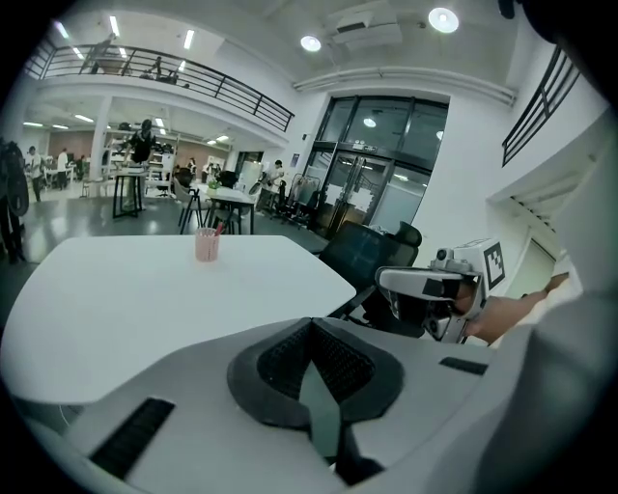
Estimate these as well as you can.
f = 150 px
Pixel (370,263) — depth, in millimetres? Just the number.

1011

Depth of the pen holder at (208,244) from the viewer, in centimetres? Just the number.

45.4

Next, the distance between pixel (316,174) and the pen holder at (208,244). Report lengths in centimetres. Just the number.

439.3

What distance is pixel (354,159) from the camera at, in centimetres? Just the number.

348.6

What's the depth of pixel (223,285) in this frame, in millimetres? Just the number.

400

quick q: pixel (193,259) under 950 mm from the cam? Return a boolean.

true

